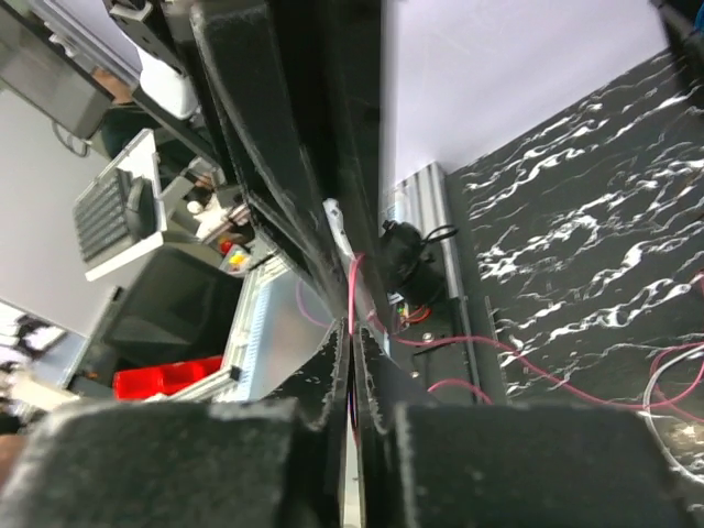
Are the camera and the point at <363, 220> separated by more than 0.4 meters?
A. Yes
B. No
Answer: B.
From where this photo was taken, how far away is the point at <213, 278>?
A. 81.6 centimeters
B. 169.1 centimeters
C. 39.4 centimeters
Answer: B.
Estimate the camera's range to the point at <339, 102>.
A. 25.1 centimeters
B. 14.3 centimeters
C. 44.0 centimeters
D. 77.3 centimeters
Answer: B.
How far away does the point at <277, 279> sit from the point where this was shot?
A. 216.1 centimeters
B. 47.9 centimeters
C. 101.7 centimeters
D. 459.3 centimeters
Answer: C.
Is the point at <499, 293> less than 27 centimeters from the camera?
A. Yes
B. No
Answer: B.
